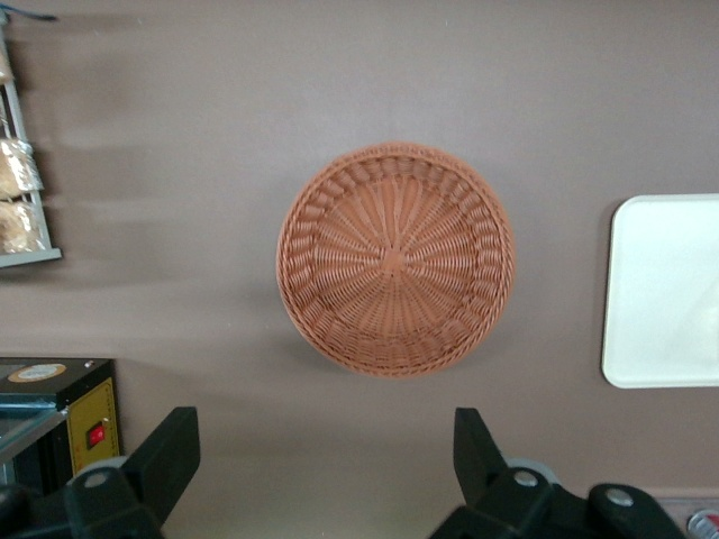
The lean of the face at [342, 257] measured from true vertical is 88°.
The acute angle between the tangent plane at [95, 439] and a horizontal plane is 87°.
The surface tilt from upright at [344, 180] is 40°.
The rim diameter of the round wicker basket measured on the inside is 0.276 meters.
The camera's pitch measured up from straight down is 8°.
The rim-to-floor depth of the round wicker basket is 0.046 meters.
